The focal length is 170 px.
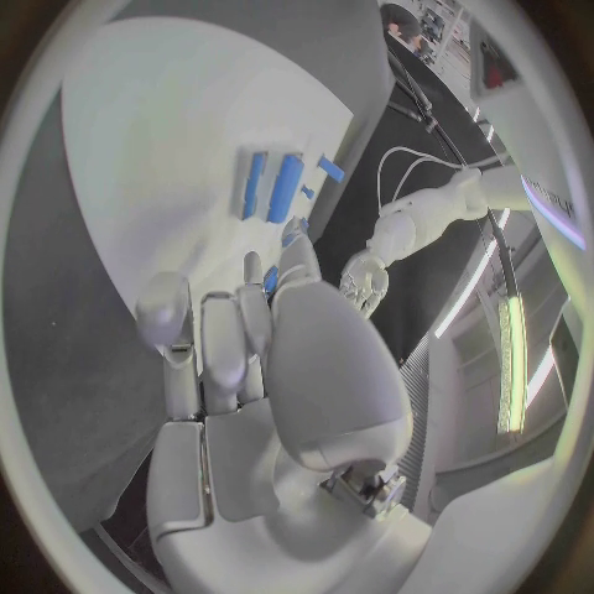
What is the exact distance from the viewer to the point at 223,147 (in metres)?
0.091

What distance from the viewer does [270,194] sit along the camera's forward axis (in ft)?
0.511

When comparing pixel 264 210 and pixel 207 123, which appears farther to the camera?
pixel 264 210

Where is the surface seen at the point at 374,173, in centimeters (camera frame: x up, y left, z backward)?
(41.3, -35.1, -58.0)

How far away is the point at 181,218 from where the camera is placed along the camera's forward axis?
0.096m

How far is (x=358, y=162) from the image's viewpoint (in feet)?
1.933

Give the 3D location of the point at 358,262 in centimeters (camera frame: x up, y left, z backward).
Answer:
(5.6, -14.2, -33.2)

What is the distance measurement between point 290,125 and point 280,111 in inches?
0.94

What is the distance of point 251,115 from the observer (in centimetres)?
9.1

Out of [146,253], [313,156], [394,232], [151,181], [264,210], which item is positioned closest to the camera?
[151,181]

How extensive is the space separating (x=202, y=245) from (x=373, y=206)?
0.728 metres

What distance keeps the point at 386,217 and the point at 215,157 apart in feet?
1.251

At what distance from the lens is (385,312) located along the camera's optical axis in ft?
3.122

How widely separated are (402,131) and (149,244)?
81.9 cm

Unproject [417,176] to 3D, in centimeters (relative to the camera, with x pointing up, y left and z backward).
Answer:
(38.8, -51.2, -49.1)

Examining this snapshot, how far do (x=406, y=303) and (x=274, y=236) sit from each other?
0.973 m

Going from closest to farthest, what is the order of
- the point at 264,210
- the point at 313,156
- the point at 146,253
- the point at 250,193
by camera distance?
the point at 146,253, the point at 250,193, the point at 264,210, the point at 313,156

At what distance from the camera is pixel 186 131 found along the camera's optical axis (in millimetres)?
63

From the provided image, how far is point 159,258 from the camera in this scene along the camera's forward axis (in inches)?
3.72

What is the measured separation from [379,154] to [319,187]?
0.459m

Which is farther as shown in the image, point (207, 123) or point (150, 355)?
point (150, 355)

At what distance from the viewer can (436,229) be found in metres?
0.308

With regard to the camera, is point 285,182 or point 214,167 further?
point 285,182
